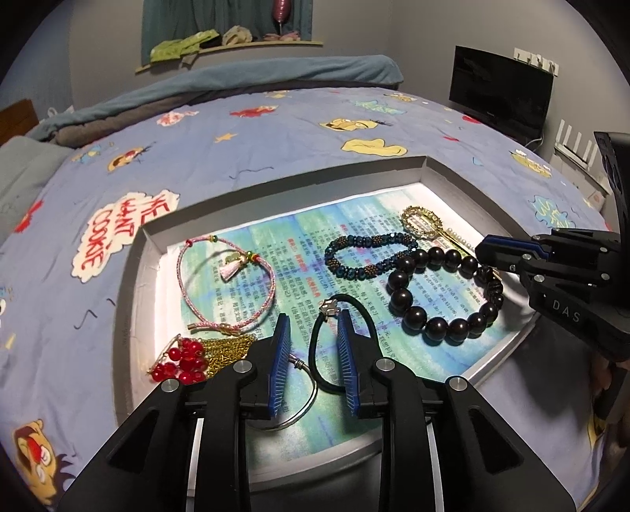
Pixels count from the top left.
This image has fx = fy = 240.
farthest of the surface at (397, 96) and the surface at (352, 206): surface at (397, 96)
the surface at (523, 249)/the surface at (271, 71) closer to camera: surface at (523, 249)
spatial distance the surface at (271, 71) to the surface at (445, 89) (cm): 126.7
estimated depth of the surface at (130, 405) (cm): 7.9
